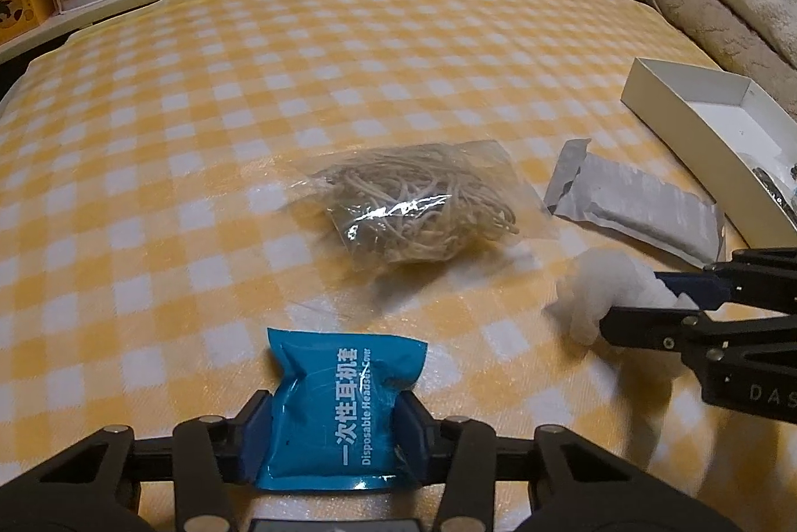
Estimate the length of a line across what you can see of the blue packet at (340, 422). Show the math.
Real size ≈ 5.5 cm
Edge pixels: (335, 489), (347, 334)
Apparent size = √((347 − 335)² + (489 − 334)²) = 155 px
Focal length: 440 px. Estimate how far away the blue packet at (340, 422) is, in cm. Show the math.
Distance = focal length × real size / apparent size = 440 × 5.5 / 155 = 15.6 cm
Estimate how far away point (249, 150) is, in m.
0.246
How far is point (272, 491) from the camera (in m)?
0.147
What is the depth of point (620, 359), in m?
0.179
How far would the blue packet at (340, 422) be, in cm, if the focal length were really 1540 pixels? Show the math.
Distance = focal length × real size / apparent size = 1540 × 5.5 / 155 = 54.6 cm
